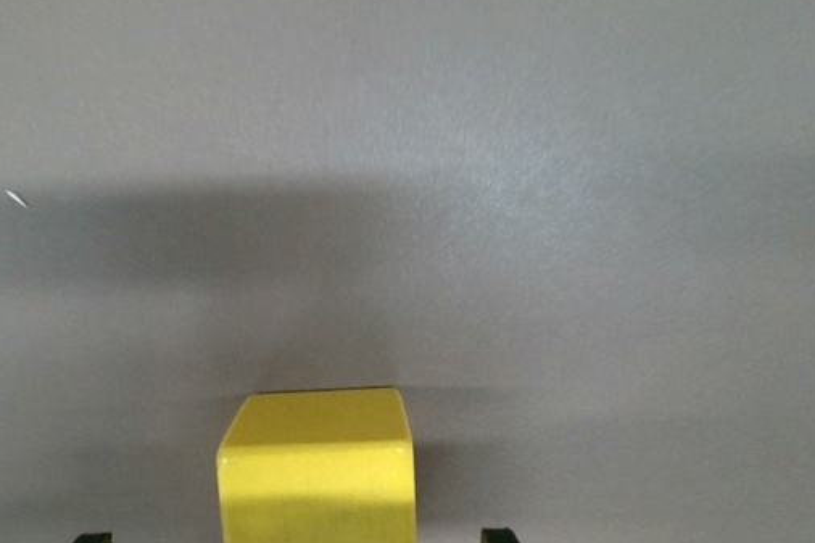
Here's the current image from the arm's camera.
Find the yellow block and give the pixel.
(318, 509)
